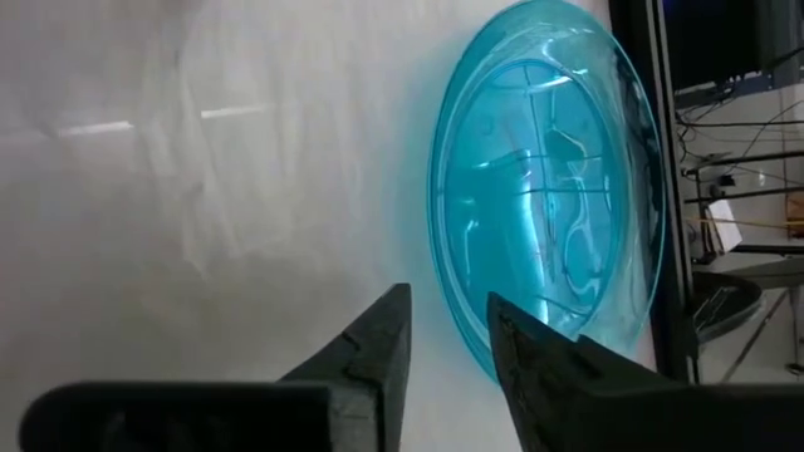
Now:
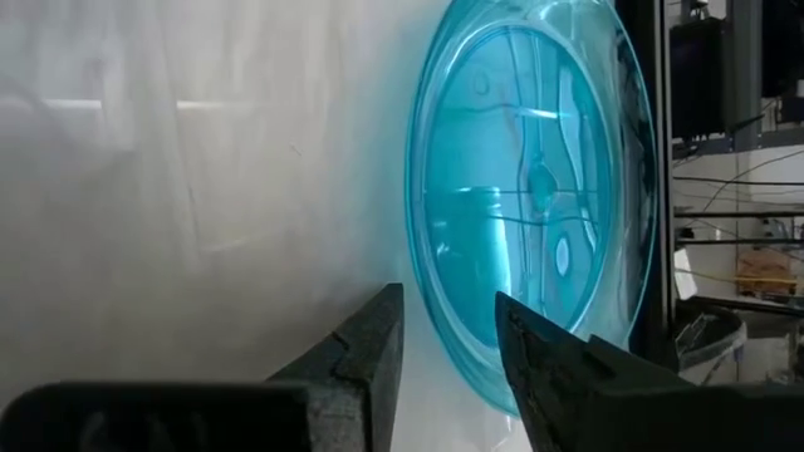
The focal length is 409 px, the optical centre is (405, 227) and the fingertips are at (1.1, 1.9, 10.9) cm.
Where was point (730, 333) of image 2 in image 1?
[750, 303]
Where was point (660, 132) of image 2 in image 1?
[662, 129]
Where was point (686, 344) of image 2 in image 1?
[705, 319]
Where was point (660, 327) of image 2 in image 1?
[677, 304]
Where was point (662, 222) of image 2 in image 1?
[672, 214]
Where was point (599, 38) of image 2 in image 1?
[598, 63]
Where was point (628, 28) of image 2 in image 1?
[624, 37]
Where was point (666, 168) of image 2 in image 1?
[672, 159]
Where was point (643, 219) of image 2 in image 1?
[652, 216]
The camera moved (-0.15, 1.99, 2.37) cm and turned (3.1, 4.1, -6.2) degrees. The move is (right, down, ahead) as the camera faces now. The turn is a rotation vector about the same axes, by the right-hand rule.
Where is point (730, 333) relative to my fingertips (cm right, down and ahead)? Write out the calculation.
Same point in image 1: (750, 303)
Lens distortion: small
With the camera's turn undone = (750, 303) rotated by (-3.1, -4.1, 6.2) degrees = (696, 355)
Parallax in x = 696 − 730 = -34 px
Pixels from centre = 696 − 405 = 291 px
Depth = (focal length × move right − pixels from centre × move ahead) ÷ parallax = (409 × (-0.15) − 291 × 2.37) ÷ (-34) = (-61.35 − 689.67) ÷ (-34) = -751.02 ÷ (-34) = 22.1 cm
Right of the camera ≈ 17.8 cm
Down from the camera ≈ 5.8 cm
From the fingertips = (right, down, depth) − fingertips = (17.8, 5.8, 22.1) − (1.1, 1.9, 10.9) = (16.7, 3.9, 11.2) cm
Between the fingers? no
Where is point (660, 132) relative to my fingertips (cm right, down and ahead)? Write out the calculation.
Same point in image 1: (662, 129)
Lens distortion: small
With the camera's turn undone = (662, 129) rotated by (-3.1, -4.1, 6.2) degrees = (628, 181)
Parallax in y = 181 − 132 = 49 px
Pixels from centre = 181 − 227 = -46 px
Depth = (focal length × move down − pixels from centre × move ahead) ÷ parallax = (409 × 1.99 − (-46) × 2.37) ÷ 49 = (813.91 − (-109.02)) ÷ 49 = 922.93 ÷ 49 = 18.8 cm
Right of the camera = (x − centre x) × depth ÷ focal length = (660 − 405) × 18.8 ÷ 409 = 11.7 cm
Down from the camera = (y − centre y) × depth ÷ focal length = (132 − 227) × 18.8 ÷ 409 = -4.4 cm
From the fingertips = (right, down, depth) − fingertips = (11.7, -4.4, 18.8) − (1.1, 1.9, 10.9) = (10.6, -6.3, 7.9) cm
Between the fingers? no
